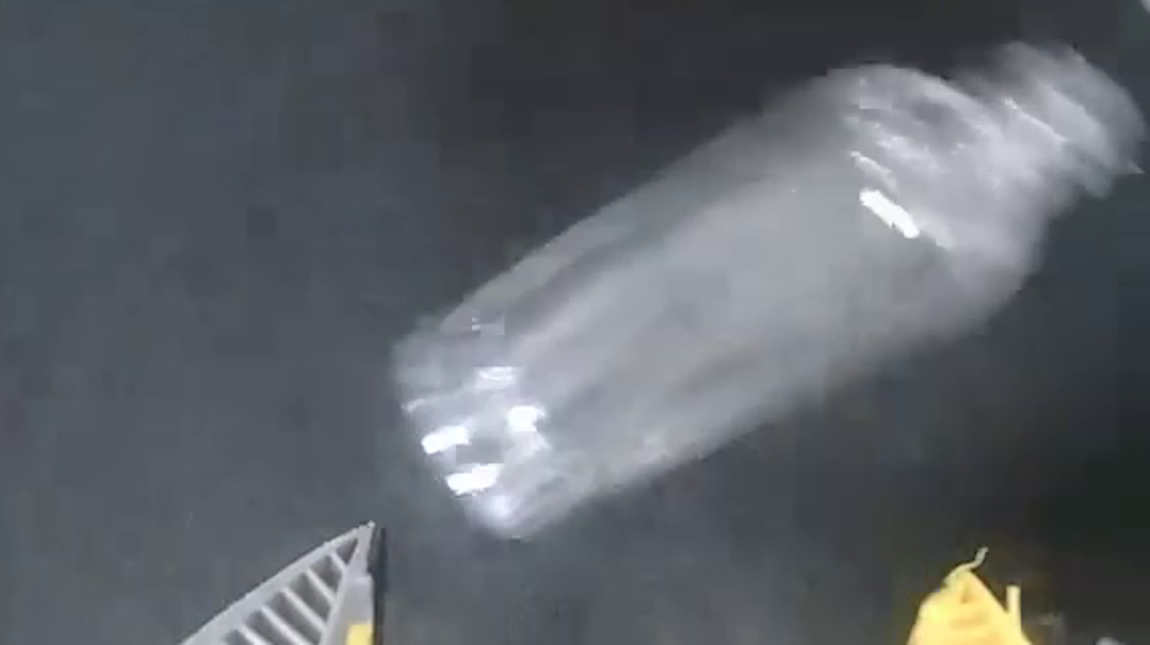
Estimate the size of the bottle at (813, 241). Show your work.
Actual size ≈ 14.2 cm
Edges: (415, 431), (1124, 94)
Size in the image = √((1124 - 415)² + (431 - 94)²) = 785 px
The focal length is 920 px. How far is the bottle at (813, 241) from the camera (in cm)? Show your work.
Depth = focal length × actual size / size in the image = 920 × 14.2 / 785 = 16.6 cm
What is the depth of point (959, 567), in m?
0.19
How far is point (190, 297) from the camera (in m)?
0.19
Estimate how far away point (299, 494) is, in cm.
20.2
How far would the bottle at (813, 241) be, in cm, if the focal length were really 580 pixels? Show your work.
Depth = focal length × actual size / size in the image = 580 × 14.2 / 785 = 10.5 cm
